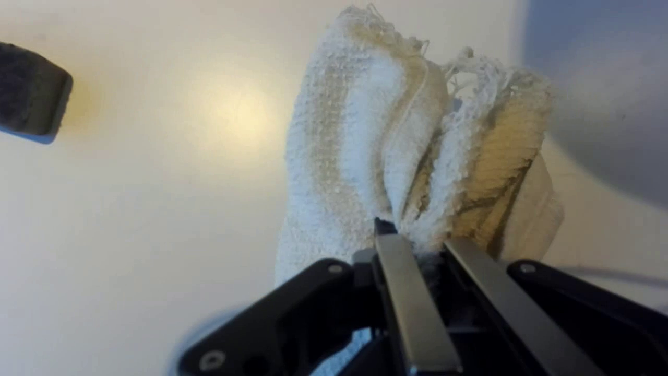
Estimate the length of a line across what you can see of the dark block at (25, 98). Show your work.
Real size ≈ 5.5 cm
Edges: (14, 135), (39, 55)
Size in the image = √((39 − 14)² + (135 − 55)²) = 84 px
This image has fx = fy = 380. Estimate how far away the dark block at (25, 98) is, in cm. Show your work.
Distance from the camera = focal length × real size ÷ size in the image = 380 × 5.5 ÷ 84 = 24.9 cm
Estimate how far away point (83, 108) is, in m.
0.267
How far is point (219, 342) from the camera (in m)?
0.084
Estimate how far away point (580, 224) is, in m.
0.273
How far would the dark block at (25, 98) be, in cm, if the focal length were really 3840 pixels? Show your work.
Distance from the camera = focal length × real size ÷ size in the image = 3840 × 5.5 ÷ 84 = 251.4 cm
